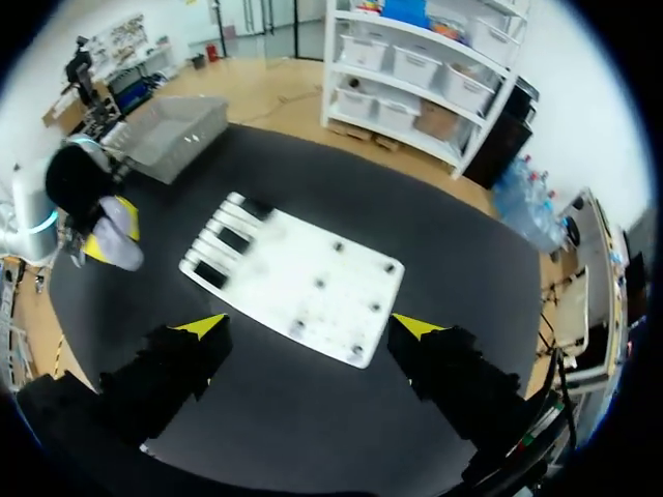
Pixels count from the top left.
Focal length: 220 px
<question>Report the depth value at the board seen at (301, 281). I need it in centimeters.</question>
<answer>Approximately 28.9 centimeters.</answer>
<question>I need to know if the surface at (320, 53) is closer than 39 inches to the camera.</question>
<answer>No</answer>
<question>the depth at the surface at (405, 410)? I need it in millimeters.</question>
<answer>I'd estimate 213 millimeters.</answer>
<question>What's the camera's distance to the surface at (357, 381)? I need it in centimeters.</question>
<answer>Maybe 23.5 centimeters.</answer>
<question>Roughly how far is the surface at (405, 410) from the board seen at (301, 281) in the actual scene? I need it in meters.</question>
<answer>My estimate is 0.238 meters.</answer>
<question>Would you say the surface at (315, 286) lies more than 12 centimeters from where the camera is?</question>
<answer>Yes</answer>
